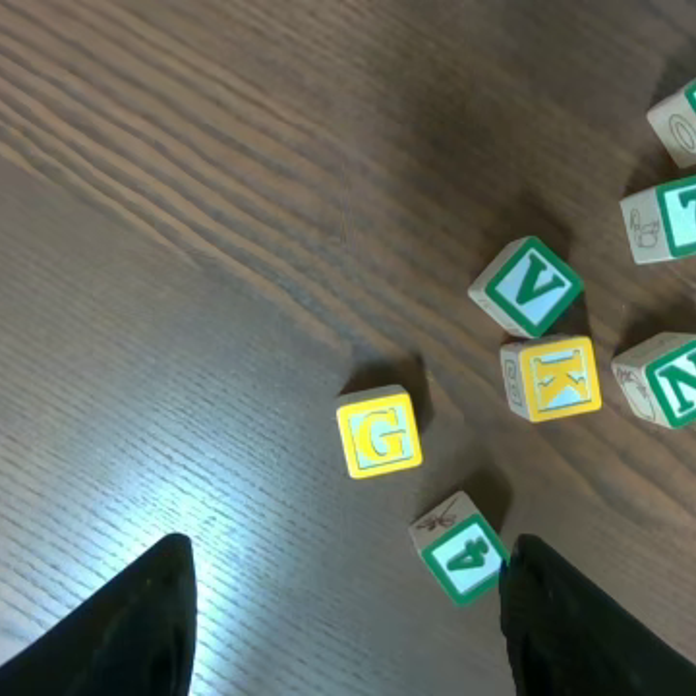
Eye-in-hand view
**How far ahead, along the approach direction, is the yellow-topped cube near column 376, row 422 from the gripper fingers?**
around 14.2 centimeters

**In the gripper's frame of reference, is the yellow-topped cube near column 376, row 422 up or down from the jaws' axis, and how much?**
6.4 centimeters down

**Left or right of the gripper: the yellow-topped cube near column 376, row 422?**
right

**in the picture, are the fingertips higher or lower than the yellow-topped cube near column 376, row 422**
lower

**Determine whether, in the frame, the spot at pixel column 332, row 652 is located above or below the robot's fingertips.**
below

